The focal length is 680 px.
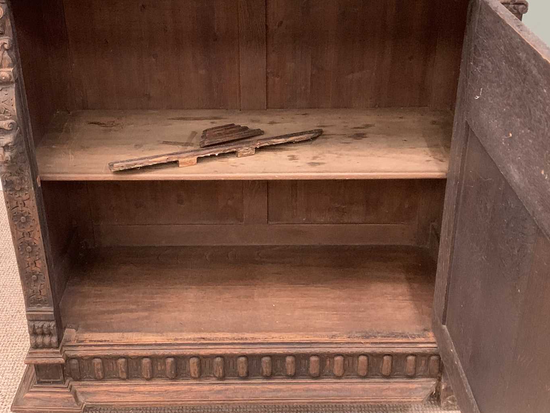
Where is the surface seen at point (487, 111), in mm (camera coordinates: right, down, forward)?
(342, -153, 1101)

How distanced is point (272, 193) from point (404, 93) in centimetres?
43

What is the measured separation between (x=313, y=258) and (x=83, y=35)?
81 cm

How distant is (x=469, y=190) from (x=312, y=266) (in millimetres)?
641

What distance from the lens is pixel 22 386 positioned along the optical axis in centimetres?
153

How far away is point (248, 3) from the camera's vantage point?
1.57 m

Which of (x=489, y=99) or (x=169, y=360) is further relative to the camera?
(x=169, y=360)

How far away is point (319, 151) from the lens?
146cm

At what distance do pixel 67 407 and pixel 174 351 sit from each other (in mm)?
276

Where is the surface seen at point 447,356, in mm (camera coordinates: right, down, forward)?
(346, 300, 1366)

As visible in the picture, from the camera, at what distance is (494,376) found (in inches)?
43.4

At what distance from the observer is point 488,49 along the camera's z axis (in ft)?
3.61

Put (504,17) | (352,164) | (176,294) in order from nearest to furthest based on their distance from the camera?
(504,17)
(352,164)
(176,294)

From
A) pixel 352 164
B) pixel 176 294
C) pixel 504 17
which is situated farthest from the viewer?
pixel 176 294

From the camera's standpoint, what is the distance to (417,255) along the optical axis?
6.00ft

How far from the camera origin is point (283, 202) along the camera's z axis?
183 cm

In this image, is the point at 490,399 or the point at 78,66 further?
the point at 78,66

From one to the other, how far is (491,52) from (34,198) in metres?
0.87

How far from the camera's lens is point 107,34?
1.62 m

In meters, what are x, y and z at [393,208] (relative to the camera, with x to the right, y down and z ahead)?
(0.32, 0.00, 1.84)

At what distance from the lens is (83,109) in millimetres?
1689

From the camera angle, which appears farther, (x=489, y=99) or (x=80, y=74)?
(x=80, y=74)

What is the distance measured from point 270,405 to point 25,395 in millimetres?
561
